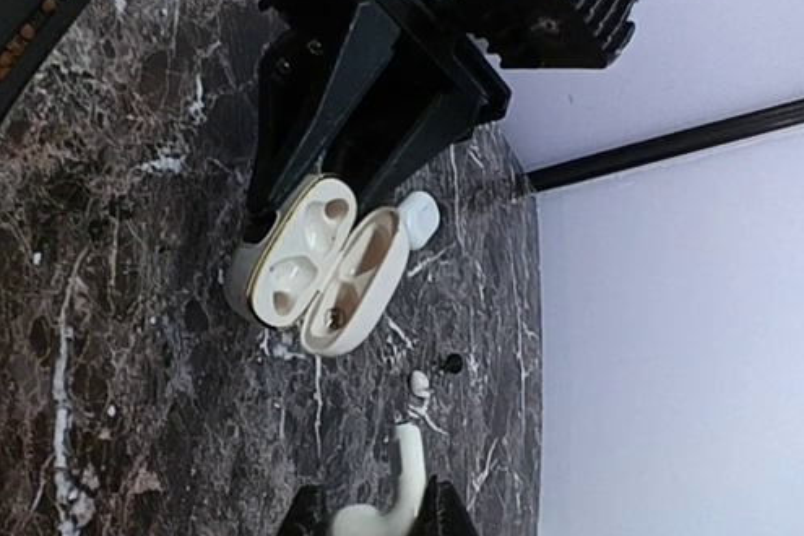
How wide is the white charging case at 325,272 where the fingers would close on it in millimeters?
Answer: 42 mm
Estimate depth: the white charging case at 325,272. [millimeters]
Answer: 176 mm
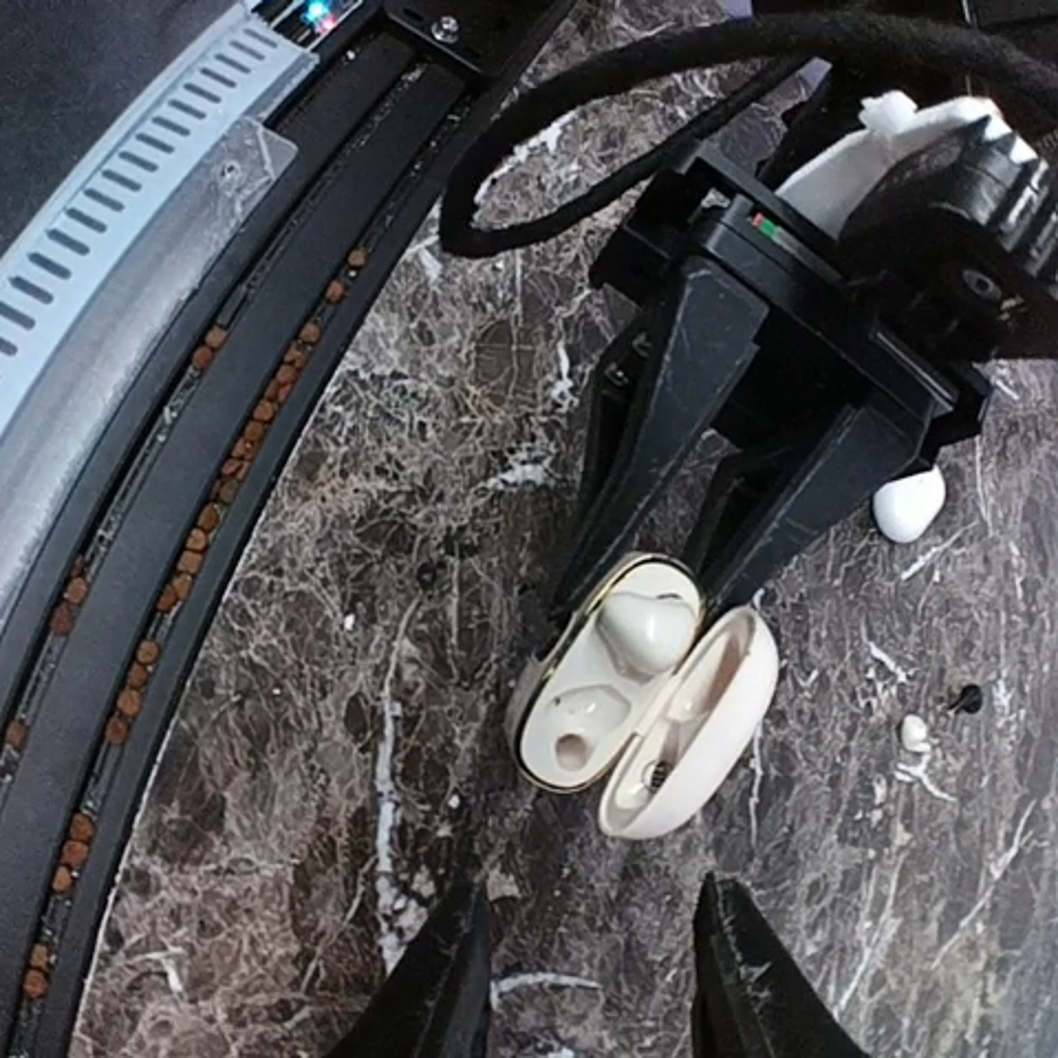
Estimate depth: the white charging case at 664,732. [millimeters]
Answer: 146 mm
